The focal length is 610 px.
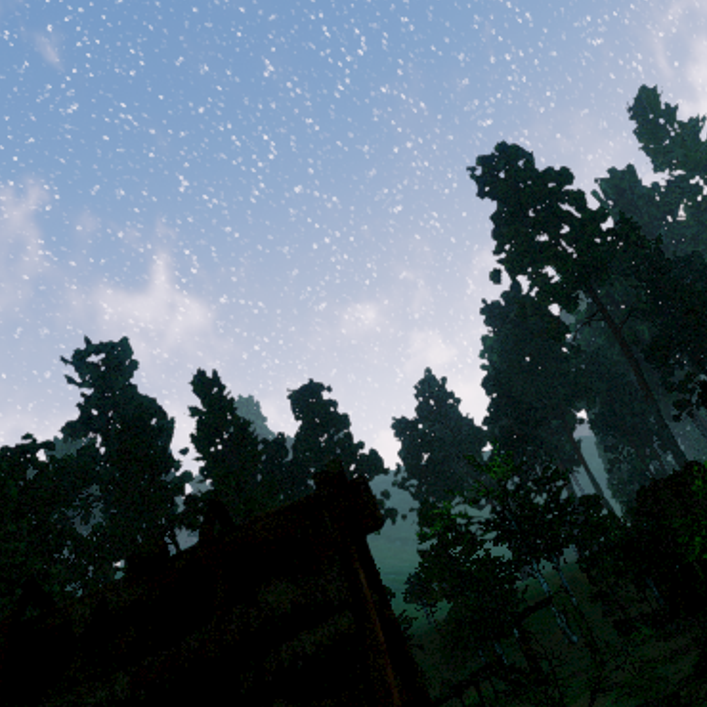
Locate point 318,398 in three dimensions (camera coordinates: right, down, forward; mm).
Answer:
(-3949, 5415, 79595)

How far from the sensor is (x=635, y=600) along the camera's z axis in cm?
4683

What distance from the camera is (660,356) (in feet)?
219

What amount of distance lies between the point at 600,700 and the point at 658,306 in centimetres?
5536

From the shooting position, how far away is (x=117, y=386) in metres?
76.8

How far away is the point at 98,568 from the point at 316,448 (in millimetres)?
26027

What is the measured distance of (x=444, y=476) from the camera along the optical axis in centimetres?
7780

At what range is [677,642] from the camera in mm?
26183

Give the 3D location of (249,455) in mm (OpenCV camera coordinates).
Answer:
(-10399, 10458, 67994)

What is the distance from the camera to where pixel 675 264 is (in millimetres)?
73197

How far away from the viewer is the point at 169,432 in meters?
68.6

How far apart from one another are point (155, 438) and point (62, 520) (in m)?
14.5

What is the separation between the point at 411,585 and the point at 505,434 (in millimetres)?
21468

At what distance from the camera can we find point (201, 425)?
226 ft

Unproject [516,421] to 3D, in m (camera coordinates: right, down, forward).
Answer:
(20.69, 8.41, 75.44)

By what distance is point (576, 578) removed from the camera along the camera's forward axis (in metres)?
62.3

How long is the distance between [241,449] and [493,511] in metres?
32.3

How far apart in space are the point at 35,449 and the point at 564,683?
49163 millimetres
